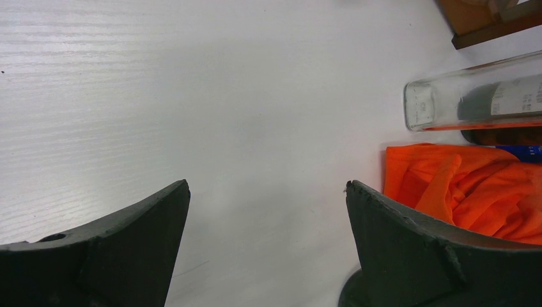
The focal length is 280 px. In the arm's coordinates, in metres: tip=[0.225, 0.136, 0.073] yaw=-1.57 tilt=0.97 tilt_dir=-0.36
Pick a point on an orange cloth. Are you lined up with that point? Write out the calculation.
Orange cloth: at (469, 185)
Spot straight below the gripper: (227, 176)
Offset right in the picture ≈ 0.265 m
Offset up in the picture ≈ -0.019 m
Picture right, in the arm's axes = (cos(yaw), sin(yaw)) = (cos(-1.57), sin(-1.57)) = (0.001, -1.000)
Picture up, in the arm's axes = (-sin(yaw), cos(yaw)) = (1.000, 0.001)
Move = offset right × picture right + offset up × picture up = 0.265 × (0.001, -1.000) + (-0.019) × (1.000, 0.001) = (-0.019, -0.265) m
Target = tip + move = (0.225, 0.136) + (-0.019, -0.265) = (0.206, -0.129) m
Length of the move = √((-0.019)² + (-0.265)²) = 0.266 m
Lined up (within 0.02 m)? 0.266 ≥ 0.02, so no
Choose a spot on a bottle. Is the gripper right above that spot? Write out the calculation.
Bottle: at (484, 96)
Spot straight below the gripper: (227, 176)
Offset right in the picture ≈ 0.207 m
Offset up in the picture ≈ 0.065 m
Picture right, in the arm's axes = (cos(yaw), sin(yaw)) = (cos(-1.57), sin(-1.57)) = (0.001, -1.000)
Picture up, in the arm's axes = (-sin(yaw), cos(yaw)) = (1.000, 0.001)
Move = offset right × picture right + offset up × picture up = 0.207 × (0.001, -1.000) + 0.065 × (1.000, 0.001) = (0.065, -0.207) m
Target = tip + move = (0.225, 0.136) + (0.065, -0.207) = (0.290, -0.071) m
Length of the move = √(0.065² + (-0.207)²) = 0.217 m
Lined up (within 0.02 m)? 0.217 ≥ 0.02, so no
